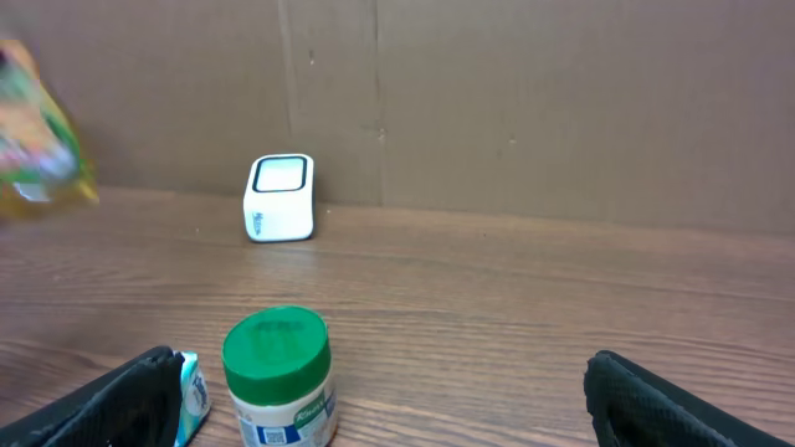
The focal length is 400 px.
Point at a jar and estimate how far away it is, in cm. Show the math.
Pixel: (277, 349)
Endpoints: (229, 385), (330, 373)
Size in pixels = sqrt((330 - 229)**2 + (385 - 373)**2) = 102 px
Real size ~ 5.9 cm
Depth = focal length * real size / size in pixels = 400 * 5.9 / 102 = 23.1 cm
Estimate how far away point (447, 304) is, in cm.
41.7
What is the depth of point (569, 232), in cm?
55.9
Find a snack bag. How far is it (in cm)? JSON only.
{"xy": [45, 169], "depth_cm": 26.7}
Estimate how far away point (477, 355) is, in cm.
35.0
